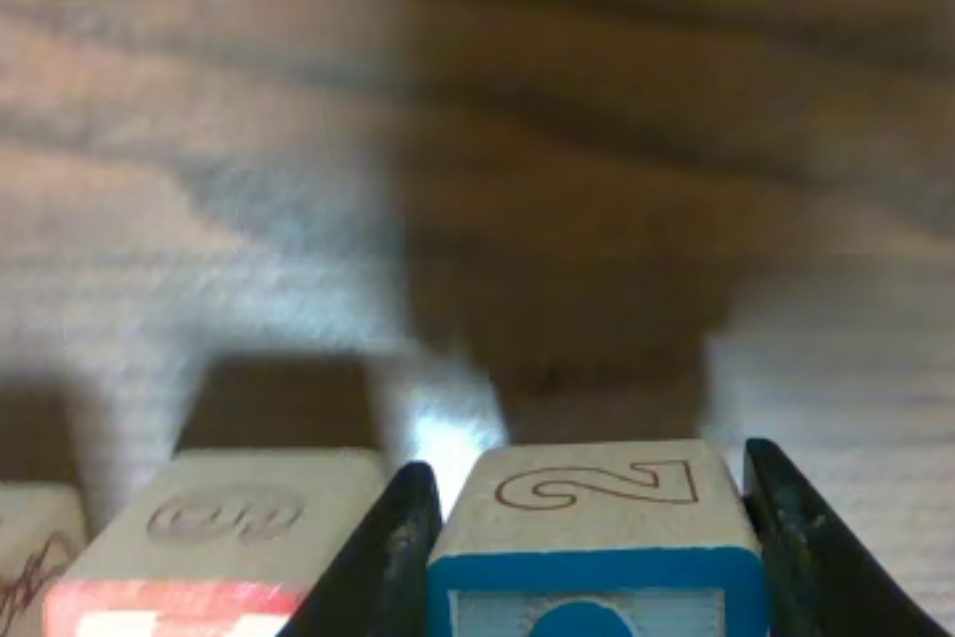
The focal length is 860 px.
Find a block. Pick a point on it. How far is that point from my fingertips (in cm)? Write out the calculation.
Where the fingertips would meet: pixel (564, 533), depth ≈ 9.5 cm
Block: pixel (593, 574), depth ≈ 7.5 cm
Ahead = object depth − fingertip depth = 7.5 − 9.5 = -2.0 cm
Right of the fingertips ≈ 0.3 cm
Down from the fingertips ≈ -0.3 cm
Distance = √(ahead² + right² + down²) = √((-2.0)² + 0.3² + (-0.3)²) = 2.0 cm
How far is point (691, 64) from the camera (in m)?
0.109
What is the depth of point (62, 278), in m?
0.114
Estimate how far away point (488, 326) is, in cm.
11.6
